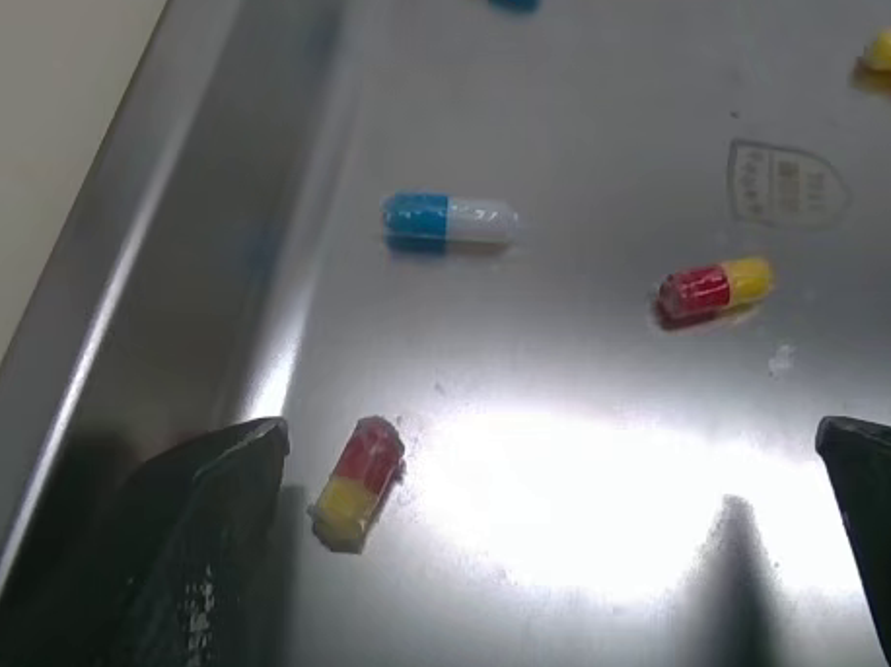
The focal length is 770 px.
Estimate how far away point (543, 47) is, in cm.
15.3
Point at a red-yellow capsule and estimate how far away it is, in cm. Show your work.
Location: (355, 481)
Endpoints: (327, 545), (392, 426)
Apparent size = sqrt((392 - 327)^2 + (545 - 426)^2) = 136 px
Real size ≈ 1.9 cm
Depth = focal length * real size / apparent size = 770 * 1.9 / 136 = 10.8 cm
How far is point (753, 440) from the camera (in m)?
0.119
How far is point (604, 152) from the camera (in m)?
0.142
